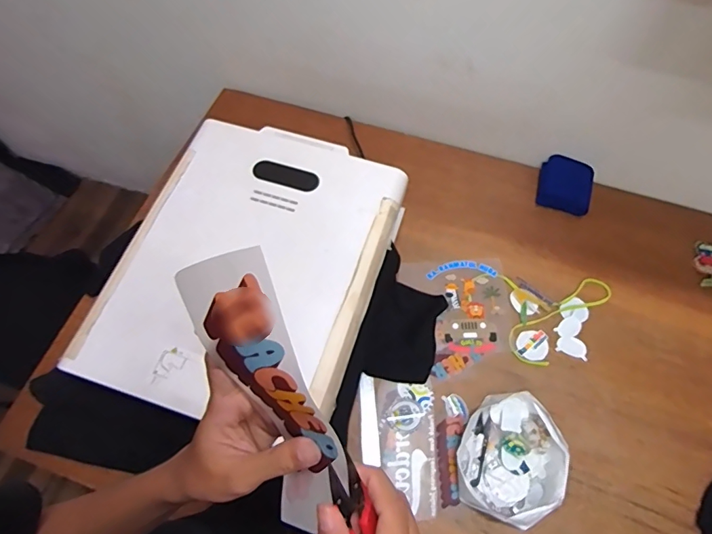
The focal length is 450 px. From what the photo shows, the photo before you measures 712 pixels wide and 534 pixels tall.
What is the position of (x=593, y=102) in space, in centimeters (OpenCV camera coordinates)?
(48.1, -33.3, 91.9)

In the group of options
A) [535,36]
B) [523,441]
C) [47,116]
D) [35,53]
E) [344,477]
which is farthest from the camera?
[47,116]

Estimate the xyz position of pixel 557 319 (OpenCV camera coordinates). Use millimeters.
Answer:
(392, 102, 882)

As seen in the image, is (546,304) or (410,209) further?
(410,209)

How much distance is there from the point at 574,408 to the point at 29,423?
3.077 feet

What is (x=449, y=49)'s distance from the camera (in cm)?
92.2

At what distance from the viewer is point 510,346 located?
2.811 feet

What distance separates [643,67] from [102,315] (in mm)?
1033

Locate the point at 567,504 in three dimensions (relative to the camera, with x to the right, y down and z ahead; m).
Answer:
(0.347, 0.390, 0.745)

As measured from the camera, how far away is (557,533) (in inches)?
28.63

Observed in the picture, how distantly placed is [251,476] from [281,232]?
0.514 meters

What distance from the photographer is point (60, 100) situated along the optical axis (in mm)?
1628

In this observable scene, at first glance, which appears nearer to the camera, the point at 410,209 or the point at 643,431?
the point at 643,431

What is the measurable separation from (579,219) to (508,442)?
50.8 centimetres

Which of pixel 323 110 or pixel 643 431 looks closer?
pixel 643 431

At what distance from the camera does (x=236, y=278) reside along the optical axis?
24.7 centimetres

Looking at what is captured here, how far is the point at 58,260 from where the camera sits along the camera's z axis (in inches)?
45.78

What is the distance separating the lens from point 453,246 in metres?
0.959

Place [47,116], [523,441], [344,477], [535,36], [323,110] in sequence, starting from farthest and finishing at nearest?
[47,116]
[323,110]
[535,36]
[523,441]
[344,477]

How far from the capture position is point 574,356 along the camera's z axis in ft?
2.788

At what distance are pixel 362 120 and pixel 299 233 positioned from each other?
457mm

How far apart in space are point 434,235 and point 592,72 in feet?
1.423

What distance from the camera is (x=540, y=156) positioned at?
103.5 cm
